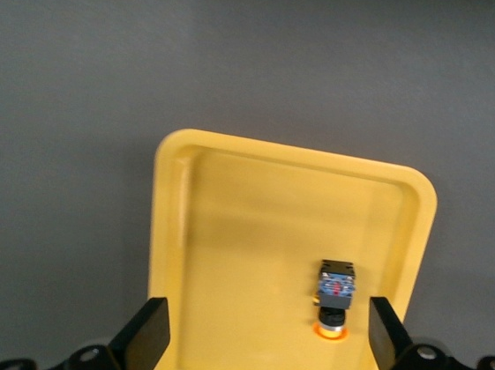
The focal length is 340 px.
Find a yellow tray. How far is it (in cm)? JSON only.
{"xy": [250, 213], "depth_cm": 35.8}
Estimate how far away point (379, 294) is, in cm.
36.1
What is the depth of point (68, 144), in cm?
36.7
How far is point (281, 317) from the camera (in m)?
0.385
